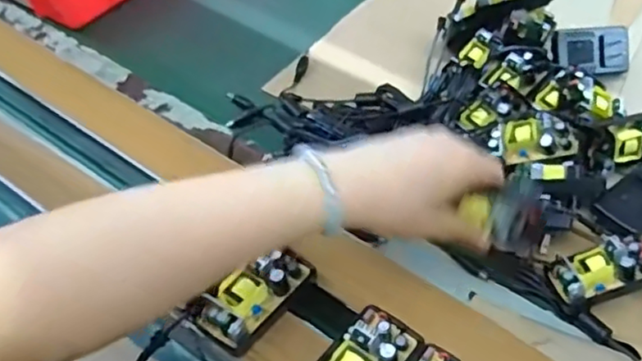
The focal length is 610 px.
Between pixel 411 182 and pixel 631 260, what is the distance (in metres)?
0.199

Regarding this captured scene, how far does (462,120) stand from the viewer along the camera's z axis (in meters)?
0.568

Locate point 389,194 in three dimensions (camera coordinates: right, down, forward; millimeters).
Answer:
(43, 9, 370)

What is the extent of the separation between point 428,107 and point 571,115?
129 millimetres

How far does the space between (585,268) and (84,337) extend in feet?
1.127

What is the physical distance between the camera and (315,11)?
82.1 cm

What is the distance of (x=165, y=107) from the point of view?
2.181 ft

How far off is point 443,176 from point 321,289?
127 mm

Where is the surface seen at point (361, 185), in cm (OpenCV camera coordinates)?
(2.6, 0.4, 36.8)

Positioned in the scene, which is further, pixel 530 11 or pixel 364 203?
pixel 530 11

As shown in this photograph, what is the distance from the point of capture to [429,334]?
0.425 meters

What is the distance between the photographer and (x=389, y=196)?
370mm

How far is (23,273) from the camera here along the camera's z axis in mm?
313

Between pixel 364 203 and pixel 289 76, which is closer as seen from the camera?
pixel 364 203

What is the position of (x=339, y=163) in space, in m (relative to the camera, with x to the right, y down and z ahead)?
(0.013, -0.010, 0.374)

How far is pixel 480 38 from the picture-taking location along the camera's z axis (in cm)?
64.0

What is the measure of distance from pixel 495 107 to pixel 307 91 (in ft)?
0.713

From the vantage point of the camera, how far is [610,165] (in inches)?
20.32

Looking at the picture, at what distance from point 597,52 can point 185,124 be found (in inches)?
16.65

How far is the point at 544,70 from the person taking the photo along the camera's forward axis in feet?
1.969
